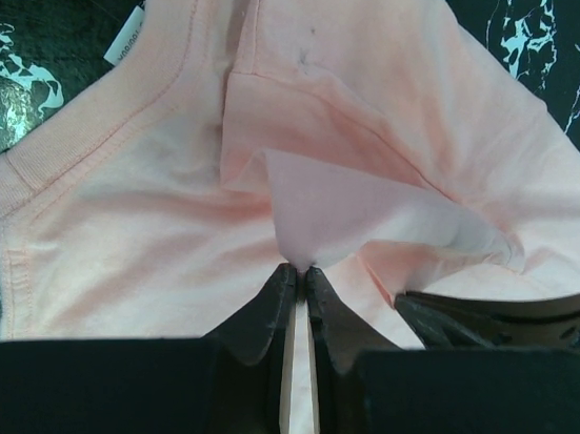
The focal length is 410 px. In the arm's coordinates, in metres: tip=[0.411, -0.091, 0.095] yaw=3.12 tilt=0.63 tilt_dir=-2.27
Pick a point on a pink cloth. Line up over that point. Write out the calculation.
Pink cloth: pixel (301, 115)
Spot straight below the gripper: (288, 259)
Error right in the image ≈ 0.032 m
Error up in the image ≈ 0.046 m
Image right, in the arm's axes = (cos(yaw), sin(yaw)) = (cos(3.12), sin(3.12)) = (-1.000, 0.022)
Image up, in the arm's axes = (-sin(yaw), cos(yaw)) = (-0.022, -1.000)
Move = error right × image right + error up × image up = 0.032 × (-1.000, 0.022) + 0.046 × (-0.022, -1.000) = (-0.033, -0.045) m
Target = tip + move = (0.411, -0.091) + (-0.033, -0.045) = (0.378, -0.136) m
Length of the move = √((-0.033)² + (-0.045)²) = 0.056 m
Already lined up (within 0.02 m)? 0.056 ≥ 0.02, so no
